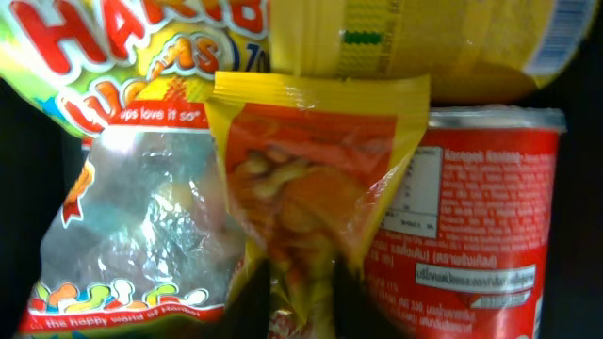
**Tell me the end-effector-frame translation to the yellow pack at (495, 47). Use millimeters.**
Right 56 mm, up 67 mm, forward 21 mm.

**distance from camera to the red can at (455, 264), in millimeters?**
81 mm.

**To center the gripper on the red can at (455, 264), go left or right?**
Right.

